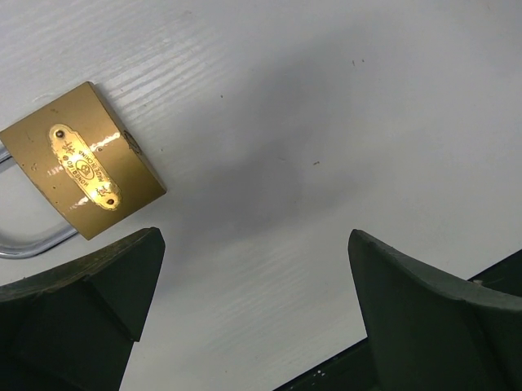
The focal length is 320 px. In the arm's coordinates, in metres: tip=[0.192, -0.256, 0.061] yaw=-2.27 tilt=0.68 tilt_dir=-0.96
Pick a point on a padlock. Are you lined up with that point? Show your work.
Padlock: pixel (75, 150)
Where the gripper would land if it went straight down: (241, 205)
Offset right in the image ~ -0.085 m
Offset up in the image ~ 0.037 m
Image right, in the arm's axes = (cos(yaw), sin(yaw)) = (cos(-2.27), sin(-2.27)) = (-0.644, -0.765)
Image up, in the arm's axes = (-sin(yaw), cos(yaw)) = (0.765, -0.644)
Move = offset right * image right + offset up * image up = -0.085 * (-0.644, -0.765) + 0.037 * (0.765, -0.644) = (0.083, 0.041) m
New position = tip + move = (0.192, -0.256) + (0.083, 0.041) = (0.275, -0.215) m
Distance to move = sqrt(0.083**2 + 0.041**2) = 0.093 m
Lined up (within 0.02 m)? 0.093 >= 0.02, so no
